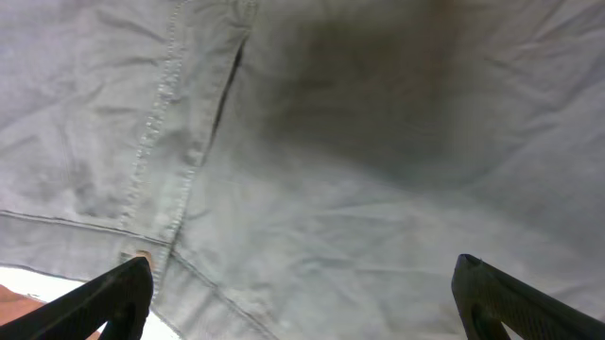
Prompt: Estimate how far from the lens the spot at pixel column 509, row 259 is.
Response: Roughly 159 millimetres from the viewpoint.

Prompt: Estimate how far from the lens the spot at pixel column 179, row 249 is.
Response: Roughly 195 millimetres from the viewpoint.

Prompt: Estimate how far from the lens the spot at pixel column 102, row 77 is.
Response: Roughly 198 millimetres from the viewpoint.

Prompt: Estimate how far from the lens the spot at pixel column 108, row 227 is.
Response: Roughly 204 millimetres from the viewpoint.

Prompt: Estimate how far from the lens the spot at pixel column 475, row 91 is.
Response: Roughly 157 millimetres from the viewpoint.

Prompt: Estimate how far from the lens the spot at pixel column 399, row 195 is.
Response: Roughly 167 millimetres from the viewpoint.

